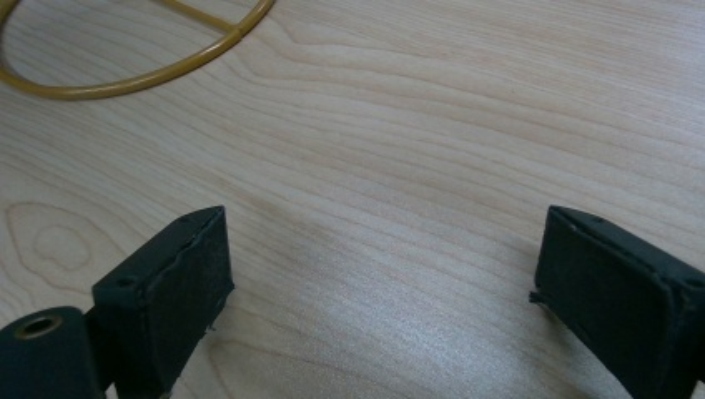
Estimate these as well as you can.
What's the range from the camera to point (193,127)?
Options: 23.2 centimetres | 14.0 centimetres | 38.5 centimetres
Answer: 14.0 centimetres
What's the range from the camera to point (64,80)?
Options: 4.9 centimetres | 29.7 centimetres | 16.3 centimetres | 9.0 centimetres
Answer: 16.3 centimetres
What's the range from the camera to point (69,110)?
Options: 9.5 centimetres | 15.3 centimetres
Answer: 15.3 centimetres
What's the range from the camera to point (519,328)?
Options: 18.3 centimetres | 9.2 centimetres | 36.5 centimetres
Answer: 9.2 centimetres
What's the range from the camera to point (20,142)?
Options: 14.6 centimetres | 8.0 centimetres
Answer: 14.6 centimetres
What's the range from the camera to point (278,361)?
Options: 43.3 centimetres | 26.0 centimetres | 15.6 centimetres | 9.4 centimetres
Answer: 9.4 centimetres
